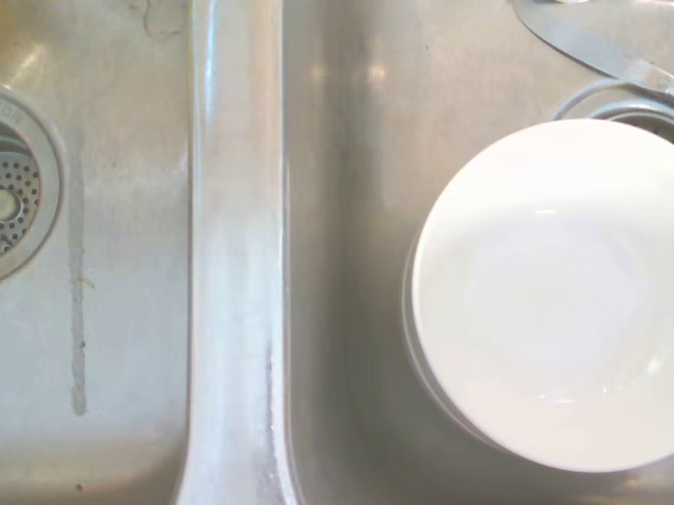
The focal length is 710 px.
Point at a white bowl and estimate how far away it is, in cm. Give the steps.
Position in the image: (577, 295)
Endpoints: (576, 119), (576, 471)
Apparent size = 471 − 119 = 352 px
Physical size ≈ 14.8 cm
Depth = focal length × physical size / apparent size = 710 × 14.8 / 352 = 29.9 cm
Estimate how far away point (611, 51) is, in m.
0.411
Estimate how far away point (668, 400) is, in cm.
30.6
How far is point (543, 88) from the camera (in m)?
0.410
